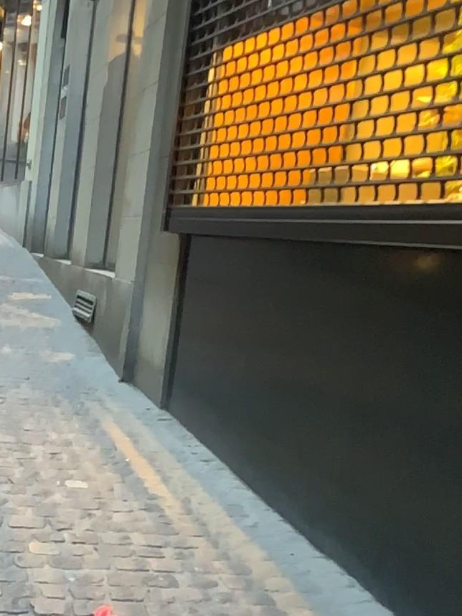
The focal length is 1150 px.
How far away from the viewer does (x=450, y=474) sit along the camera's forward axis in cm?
293

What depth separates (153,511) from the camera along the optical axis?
148 inches

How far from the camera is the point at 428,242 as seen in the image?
3.10m

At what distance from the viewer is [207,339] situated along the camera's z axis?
4776mm

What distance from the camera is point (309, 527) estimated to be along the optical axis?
3637mm

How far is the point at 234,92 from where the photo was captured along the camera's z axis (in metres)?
4.43

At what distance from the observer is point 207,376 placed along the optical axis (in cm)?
473

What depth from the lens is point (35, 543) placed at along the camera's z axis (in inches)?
129

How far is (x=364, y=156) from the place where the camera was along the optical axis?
3.42m
